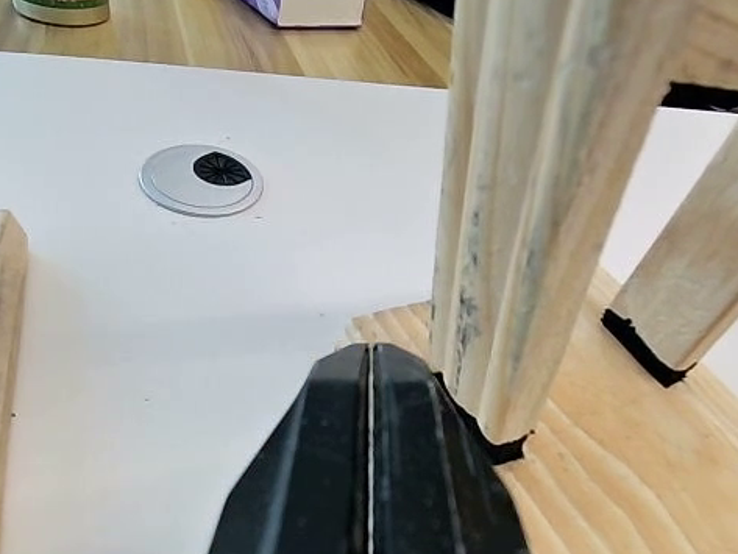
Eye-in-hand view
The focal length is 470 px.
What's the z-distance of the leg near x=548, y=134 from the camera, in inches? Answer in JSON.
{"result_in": 3.3}
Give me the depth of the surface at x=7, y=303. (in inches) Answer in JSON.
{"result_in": 6.1}
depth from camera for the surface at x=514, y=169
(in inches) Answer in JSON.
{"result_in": 3.6}
